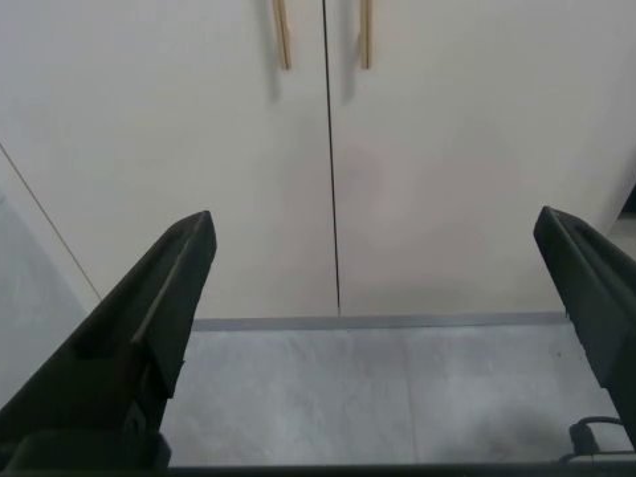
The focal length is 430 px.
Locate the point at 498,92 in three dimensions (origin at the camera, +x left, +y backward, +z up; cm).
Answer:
(-19.4, -45.6, 15.7)

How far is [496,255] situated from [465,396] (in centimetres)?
27.5

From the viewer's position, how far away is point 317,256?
639 mm

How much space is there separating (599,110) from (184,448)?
2.495 ft

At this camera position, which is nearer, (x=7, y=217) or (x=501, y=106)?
(x=501, y=106)

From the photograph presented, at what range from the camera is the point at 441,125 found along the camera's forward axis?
485mm

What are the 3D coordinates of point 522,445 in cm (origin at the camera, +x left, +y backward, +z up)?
(-33.1, -67.5, -33.7)

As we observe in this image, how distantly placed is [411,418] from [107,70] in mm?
658

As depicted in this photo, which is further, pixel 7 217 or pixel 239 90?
pixel 7 217

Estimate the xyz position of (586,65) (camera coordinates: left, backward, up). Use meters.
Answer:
(-0.278, -0.433, 0.180)

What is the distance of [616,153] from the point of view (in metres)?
0.503

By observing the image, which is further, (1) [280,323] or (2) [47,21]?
(1) [280,323]

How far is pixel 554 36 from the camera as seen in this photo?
414mm

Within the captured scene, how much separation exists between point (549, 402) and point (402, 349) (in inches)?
10.55

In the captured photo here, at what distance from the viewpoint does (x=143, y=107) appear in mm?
488

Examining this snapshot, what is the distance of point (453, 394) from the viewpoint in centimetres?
74.4

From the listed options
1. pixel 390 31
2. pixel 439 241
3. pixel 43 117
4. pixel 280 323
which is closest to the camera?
pixel 390 31

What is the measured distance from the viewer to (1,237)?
0.577 m

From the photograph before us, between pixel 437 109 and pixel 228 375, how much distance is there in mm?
584

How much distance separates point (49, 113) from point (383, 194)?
0.393 meters

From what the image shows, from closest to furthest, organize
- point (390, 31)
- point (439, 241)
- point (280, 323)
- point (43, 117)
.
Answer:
1. point (390, 31)
2. point (43, 117)
3. point (439, 241)
4. point (280, 323)

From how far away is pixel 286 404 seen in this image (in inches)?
29.56

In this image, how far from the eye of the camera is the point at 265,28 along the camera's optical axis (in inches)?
16.61
